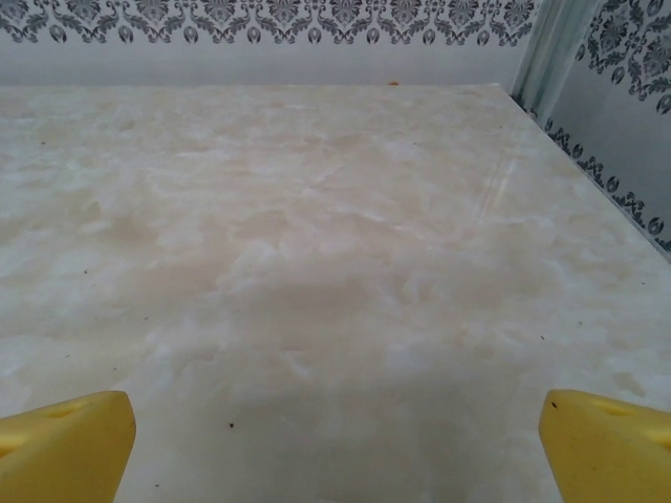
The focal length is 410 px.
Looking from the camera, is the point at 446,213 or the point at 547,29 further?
the point at 547,29

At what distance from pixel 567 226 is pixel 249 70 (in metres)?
0.335

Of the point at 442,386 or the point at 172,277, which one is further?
the point at 172,277

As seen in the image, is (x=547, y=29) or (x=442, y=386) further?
(x=547, y=29)

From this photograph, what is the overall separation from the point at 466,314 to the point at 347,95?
27.3cm

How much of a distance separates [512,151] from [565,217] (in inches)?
3.43

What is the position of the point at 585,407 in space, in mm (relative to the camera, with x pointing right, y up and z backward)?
(49, -30, -80)

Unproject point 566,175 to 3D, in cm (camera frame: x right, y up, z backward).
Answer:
(18.3, 6.4, -32.5)

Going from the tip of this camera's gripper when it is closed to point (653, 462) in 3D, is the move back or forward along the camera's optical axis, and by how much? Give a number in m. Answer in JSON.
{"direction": "back", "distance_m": 0.030}

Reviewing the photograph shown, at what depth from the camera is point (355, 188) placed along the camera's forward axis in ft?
0.975

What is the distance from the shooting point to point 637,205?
0.357m

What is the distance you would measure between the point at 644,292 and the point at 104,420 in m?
0.276

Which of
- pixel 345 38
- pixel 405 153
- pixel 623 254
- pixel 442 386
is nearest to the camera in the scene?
pixel 442 386

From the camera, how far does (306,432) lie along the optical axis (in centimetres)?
17.2

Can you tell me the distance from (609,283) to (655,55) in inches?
8.87

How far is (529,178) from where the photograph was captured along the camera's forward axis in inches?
12.57

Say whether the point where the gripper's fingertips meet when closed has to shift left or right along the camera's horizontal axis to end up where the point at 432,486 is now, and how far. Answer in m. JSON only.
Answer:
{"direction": "right", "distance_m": 0.037}

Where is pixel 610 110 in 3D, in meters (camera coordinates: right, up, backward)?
(0.257, 0.136, -0.381)

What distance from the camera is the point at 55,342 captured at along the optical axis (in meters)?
0.196

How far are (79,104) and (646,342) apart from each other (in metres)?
0.460

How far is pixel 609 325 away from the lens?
0.221m

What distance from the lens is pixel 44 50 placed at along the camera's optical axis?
384 mm

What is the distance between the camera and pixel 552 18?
1.364 ft

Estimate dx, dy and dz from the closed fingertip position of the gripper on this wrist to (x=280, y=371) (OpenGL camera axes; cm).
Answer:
(-2.6, -1.8, -9.8)

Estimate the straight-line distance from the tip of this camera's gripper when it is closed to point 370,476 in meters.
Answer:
0.086

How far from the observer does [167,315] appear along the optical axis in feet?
0.689

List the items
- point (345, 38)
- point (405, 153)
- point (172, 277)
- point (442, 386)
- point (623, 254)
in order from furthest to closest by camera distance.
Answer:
point (345, 38), point (405, 153), point (623, 254), point (172, 277), point (442, 386)
